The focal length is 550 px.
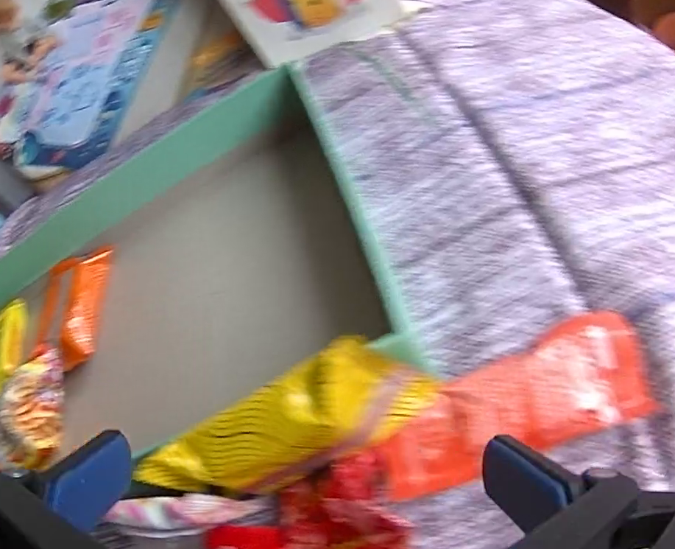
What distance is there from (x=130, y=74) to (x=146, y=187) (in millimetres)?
175

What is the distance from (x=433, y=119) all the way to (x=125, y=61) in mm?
323

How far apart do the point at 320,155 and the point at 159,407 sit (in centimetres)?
19.5

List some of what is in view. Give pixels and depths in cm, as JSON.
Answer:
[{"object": "yellow pack", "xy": [285, 425], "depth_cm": 19.2}]

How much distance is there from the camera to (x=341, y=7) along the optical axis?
0.429m

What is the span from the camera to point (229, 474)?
0.206 m

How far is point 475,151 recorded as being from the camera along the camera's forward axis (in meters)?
0.313

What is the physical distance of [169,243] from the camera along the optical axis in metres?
0.388

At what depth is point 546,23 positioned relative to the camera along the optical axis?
0.380m

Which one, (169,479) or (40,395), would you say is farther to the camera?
(40,395)

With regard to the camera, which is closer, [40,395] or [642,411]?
[642,411]

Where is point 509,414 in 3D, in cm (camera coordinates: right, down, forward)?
(7.1, 5.7, 21.3)

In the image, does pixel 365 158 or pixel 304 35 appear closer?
pixel 365 158

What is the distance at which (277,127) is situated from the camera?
38.9 cm

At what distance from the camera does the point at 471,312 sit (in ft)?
0.850

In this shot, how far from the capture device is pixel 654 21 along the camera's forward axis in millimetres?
839

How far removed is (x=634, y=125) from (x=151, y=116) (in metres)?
0.454

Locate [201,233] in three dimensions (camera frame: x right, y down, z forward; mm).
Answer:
(-96, -30, 378)
